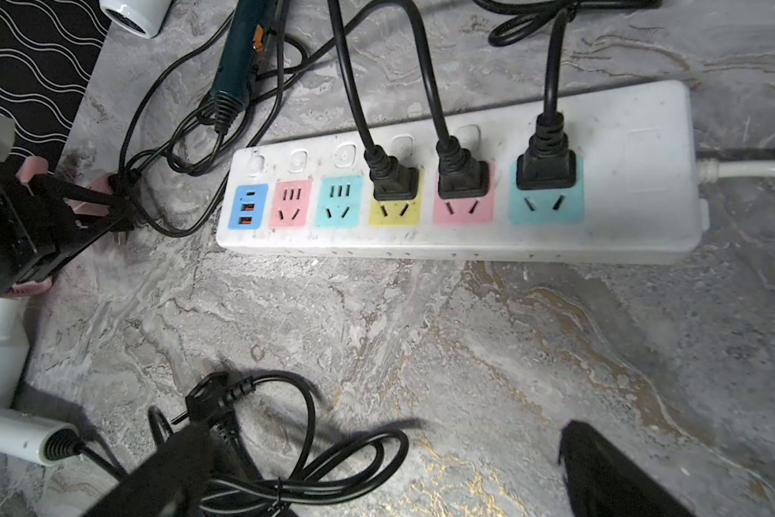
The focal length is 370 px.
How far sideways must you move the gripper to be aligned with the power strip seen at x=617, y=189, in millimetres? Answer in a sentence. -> I'd say 101 millimeters to the right.
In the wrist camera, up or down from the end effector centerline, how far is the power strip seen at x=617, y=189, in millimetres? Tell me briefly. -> Around 30 millimeters up, I think.
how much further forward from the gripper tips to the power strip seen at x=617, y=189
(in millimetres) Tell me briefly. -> Still 101 millimeters.
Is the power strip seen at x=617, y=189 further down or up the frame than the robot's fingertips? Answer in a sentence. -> The power strip seen at x=617, y=189 is further up in the frame.
